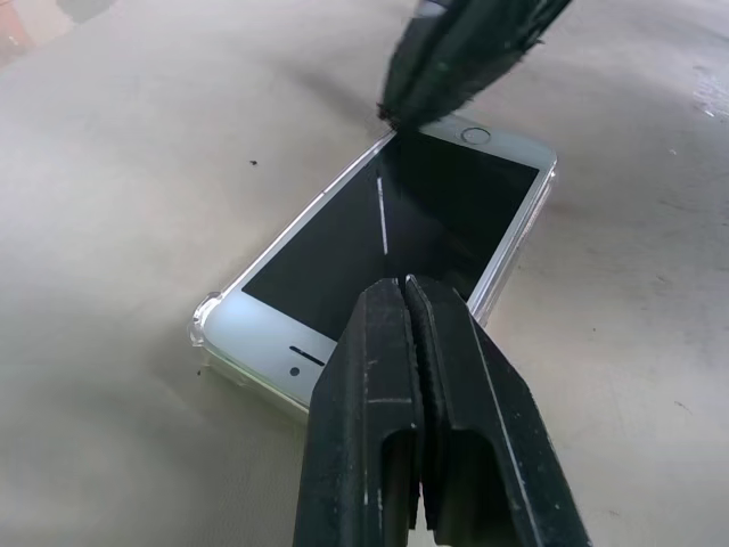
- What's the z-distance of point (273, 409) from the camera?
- 0.099 m.
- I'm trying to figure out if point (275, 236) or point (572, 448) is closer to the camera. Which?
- Point (572, 448).
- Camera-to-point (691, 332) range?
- 0.122 m.
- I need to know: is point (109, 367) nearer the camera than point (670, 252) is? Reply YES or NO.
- YES.
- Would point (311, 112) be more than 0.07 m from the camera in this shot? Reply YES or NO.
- YES.
